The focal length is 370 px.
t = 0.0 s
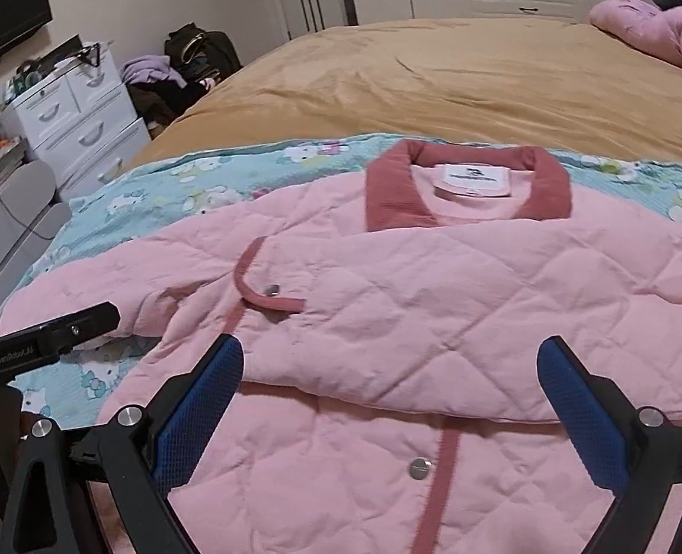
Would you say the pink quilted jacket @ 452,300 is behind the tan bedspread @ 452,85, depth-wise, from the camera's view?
nope
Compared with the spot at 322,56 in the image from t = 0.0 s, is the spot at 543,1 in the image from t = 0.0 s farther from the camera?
yep
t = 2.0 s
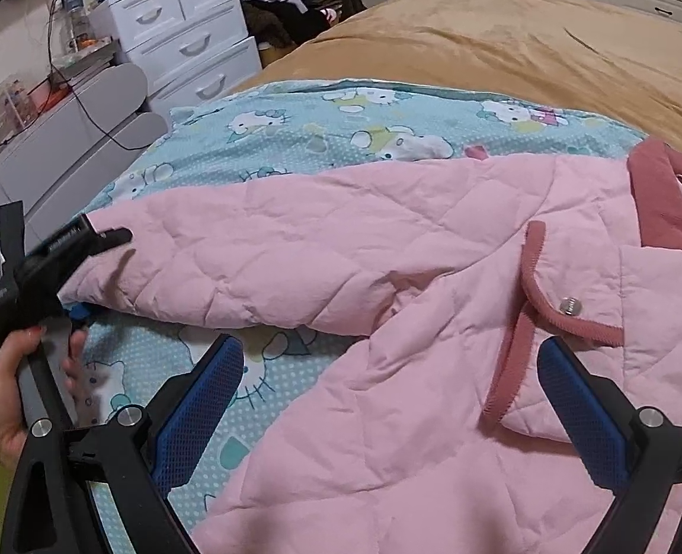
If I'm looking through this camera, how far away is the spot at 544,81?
I'd estimate 430 millimetres.
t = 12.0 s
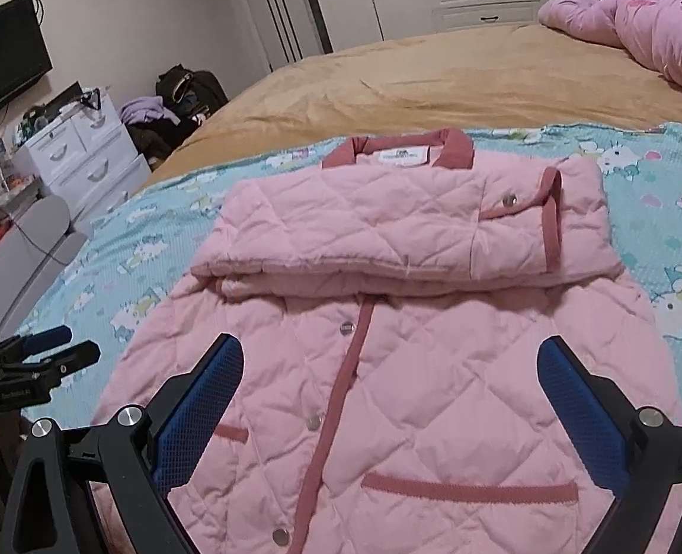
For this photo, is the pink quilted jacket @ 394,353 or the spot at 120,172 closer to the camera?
The closer one is the pink quilted jacket @ 394,353.
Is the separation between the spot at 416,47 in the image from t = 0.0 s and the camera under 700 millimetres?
nope
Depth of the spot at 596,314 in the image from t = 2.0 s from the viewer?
The camera is 182 millimetres from the spot at 596,314 in the image from t = 2.0 s.
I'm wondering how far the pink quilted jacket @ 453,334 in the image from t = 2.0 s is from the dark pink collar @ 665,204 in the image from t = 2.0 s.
~229 millimetres
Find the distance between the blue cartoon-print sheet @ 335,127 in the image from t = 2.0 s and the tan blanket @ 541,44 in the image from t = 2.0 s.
It's about 512 millimetres.
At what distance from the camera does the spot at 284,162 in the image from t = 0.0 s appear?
That's 559 millimetres.
